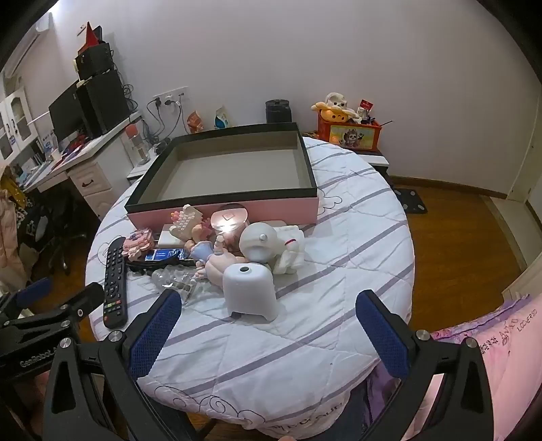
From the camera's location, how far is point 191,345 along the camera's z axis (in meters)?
0.185

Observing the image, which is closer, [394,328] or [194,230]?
[394,328]

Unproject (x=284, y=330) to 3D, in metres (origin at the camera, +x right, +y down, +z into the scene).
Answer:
(0.017, 0.097, 0.192)

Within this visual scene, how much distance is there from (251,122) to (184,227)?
1.133m

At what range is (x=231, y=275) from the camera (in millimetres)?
188

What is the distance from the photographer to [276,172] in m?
0.363

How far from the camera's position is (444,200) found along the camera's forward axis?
127.8 cm

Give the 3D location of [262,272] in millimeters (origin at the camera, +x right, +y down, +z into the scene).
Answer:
(-4, 36, 188)

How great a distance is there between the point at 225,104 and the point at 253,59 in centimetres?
32.8

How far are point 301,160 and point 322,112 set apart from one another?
0.735 meters

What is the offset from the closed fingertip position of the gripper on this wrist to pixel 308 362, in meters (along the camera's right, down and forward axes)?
(0.037, 0.086, 0.039)

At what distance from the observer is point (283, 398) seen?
0.489ft

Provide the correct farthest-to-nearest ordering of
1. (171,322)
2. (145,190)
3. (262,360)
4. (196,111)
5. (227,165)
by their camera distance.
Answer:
(196,111), (227,165), (145,190), (262,360), (171,322)

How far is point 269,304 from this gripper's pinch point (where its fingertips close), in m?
0.069

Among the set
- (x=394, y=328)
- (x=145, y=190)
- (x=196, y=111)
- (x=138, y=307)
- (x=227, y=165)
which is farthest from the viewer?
(x=196, y=111)

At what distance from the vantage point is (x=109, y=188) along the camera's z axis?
88.2cm

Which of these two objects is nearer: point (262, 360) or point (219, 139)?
point (262, 360)

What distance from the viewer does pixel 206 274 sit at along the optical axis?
22.4 centimetres

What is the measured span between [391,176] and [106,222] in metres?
1.699

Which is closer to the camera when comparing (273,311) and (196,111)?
(273,311)

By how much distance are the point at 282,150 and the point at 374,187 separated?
206 millimetres

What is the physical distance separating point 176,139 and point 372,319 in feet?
1.586

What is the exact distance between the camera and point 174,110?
1.058 m

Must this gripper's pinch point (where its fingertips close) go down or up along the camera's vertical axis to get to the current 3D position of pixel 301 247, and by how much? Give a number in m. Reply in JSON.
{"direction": "up", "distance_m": 0.021}

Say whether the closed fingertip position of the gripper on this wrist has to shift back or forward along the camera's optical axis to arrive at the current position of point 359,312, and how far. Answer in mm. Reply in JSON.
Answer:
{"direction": "back", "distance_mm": 27}

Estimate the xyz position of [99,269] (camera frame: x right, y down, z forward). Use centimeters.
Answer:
(-27.7, 6.0, 25.8)

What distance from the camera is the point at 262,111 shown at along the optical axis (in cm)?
109.6
